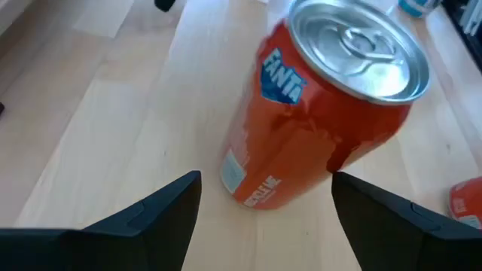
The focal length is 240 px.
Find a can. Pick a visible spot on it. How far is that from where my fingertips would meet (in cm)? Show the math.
Where the fingertips would meet: at (265, 180), depth ≈ 11.0 cm
Can: at (339, 79), depth ≈ 7.5 cm
Ahead = object depth - fingertip depth = 7.5 - 11.0 = -3.5 cm
Right of the fingertips ≈ 2.0 cm
Down from the fingertips ≈ -3.7 cm
Distance = √(ahead² + right² + down²) = √((-3.5)² + 2.0² + (-3.7)²) = 5.5 cm
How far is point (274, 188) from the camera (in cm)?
12.8
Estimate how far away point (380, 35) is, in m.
0.093
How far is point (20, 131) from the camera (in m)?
0.157
